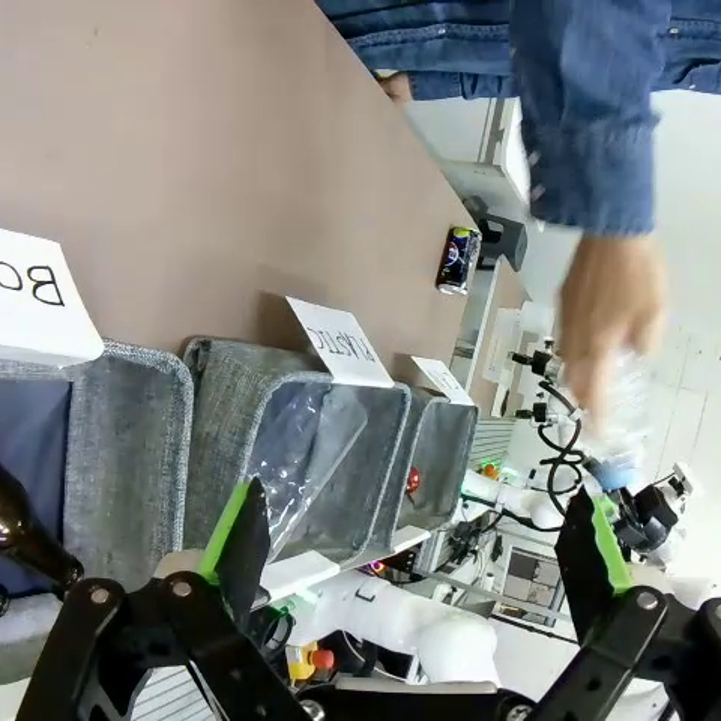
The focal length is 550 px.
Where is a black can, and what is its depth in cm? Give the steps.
Position in the image: (461, 248)
Endpoints: (450, 294), (466, 228)
Apparent size = √((466 - 450)² + (294 - 228)²) = 68 px
Real size ≈ 11.9 cm
Distance from the camera = focal length · real size / apparent size = 550 · 11.9 / 68 = 96.2 cm
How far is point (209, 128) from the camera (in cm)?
40.1
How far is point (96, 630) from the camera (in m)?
0.08
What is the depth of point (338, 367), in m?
0.49
